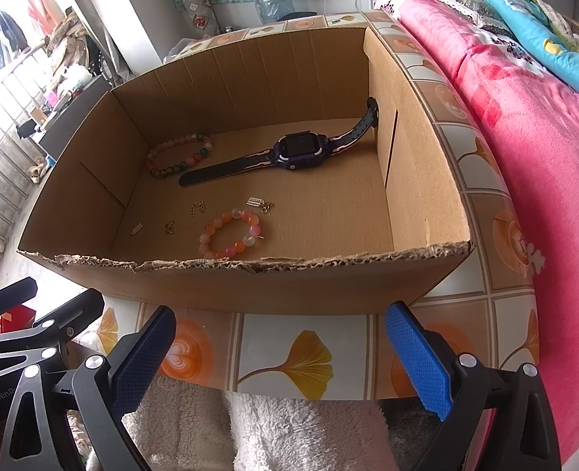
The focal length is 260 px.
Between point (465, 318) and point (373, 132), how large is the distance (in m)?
0.20

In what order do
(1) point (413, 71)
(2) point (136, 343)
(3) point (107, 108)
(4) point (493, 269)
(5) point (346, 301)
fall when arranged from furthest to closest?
(1) point (413, 71) → (3) point (107, 108) → (4) point (493, 269) → (5) point (346, 301) → (2) point (136, 343)

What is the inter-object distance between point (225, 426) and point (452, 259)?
0.28 metres

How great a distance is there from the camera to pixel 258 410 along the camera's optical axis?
0.18 meters

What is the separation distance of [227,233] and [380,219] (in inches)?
5.28

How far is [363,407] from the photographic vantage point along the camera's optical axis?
0.18 metres

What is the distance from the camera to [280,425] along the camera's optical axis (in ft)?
0.56

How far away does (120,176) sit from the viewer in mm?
262

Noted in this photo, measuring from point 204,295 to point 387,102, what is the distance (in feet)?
0.59

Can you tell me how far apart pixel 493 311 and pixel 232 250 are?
22.0cm

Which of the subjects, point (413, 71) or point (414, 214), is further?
point (413, 71)

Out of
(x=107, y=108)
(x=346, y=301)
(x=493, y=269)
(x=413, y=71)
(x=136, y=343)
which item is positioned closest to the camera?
(x=136, y=343)

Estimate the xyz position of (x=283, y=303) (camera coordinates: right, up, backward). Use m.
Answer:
(-0.003, -0.038, -0.144)

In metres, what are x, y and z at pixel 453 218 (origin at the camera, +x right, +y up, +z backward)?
(0.062, 0.006, -0.084)

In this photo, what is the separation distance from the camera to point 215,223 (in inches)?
8.98

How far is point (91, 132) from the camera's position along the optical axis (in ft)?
0.68

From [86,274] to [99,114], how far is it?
20.1 cm

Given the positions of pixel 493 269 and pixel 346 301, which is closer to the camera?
pixel 346 301

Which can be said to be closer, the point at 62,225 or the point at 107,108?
the point at 62,225

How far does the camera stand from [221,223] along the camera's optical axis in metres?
0.23

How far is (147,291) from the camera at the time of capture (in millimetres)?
155

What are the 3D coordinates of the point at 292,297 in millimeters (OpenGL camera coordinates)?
(2, -32, -130)

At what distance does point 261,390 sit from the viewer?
0.538 feet
